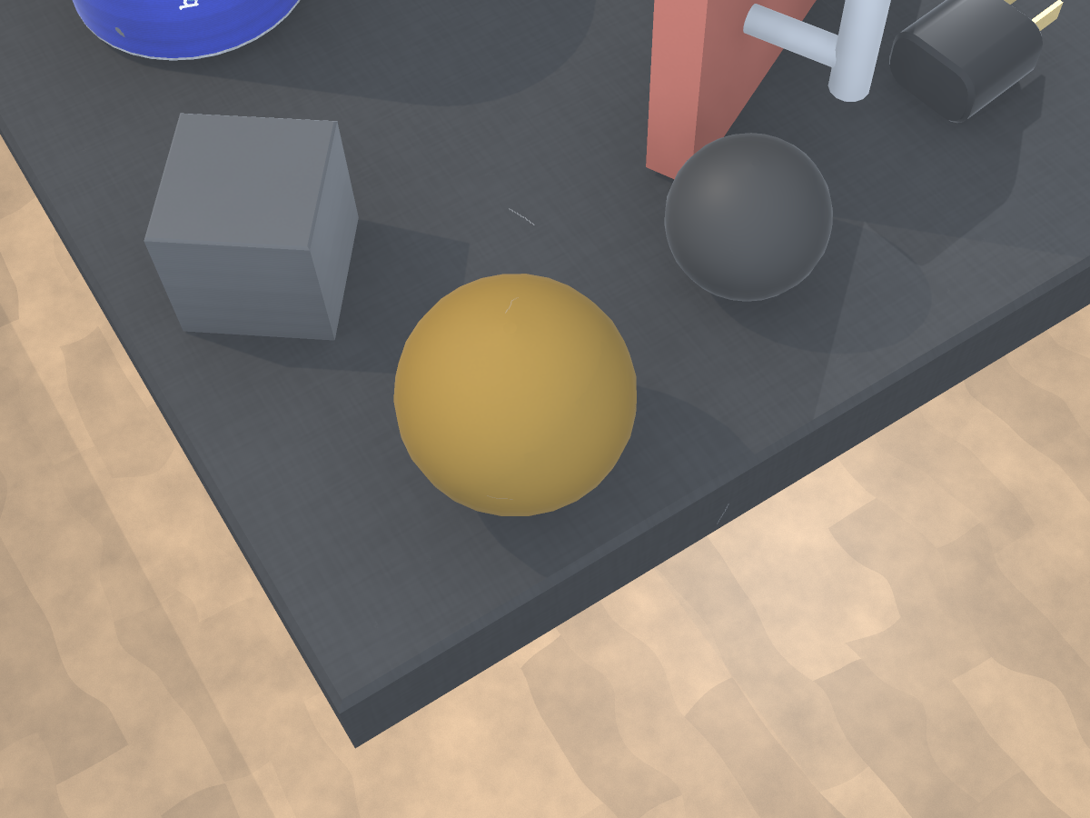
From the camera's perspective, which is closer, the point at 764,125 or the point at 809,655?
the point at 764,125

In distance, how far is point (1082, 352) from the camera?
4.677ft

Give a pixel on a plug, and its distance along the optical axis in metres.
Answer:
(967,54), 0.402 metres

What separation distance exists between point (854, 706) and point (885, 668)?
46mm

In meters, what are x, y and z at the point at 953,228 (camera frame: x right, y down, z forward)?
(0.111, -0.049, 0.397)

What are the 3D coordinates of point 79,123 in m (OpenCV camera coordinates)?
(-0.136, -0.083, 0.425)

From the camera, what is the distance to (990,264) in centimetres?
39.1

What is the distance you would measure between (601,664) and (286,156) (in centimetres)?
96.4

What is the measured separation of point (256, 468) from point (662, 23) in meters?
0.150

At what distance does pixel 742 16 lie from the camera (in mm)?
376

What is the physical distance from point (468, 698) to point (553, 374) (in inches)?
38.86

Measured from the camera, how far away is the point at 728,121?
1.339 ft

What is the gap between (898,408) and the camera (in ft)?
1.286

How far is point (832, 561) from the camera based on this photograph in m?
1.320

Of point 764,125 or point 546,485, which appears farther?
point 764,125

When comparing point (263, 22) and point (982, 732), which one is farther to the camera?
point (982, 732)

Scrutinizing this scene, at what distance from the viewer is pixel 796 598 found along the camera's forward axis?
1303mm

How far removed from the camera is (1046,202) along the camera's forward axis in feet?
1.314

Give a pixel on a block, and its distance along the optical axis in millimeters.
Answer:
[254,225], 352 millimeters
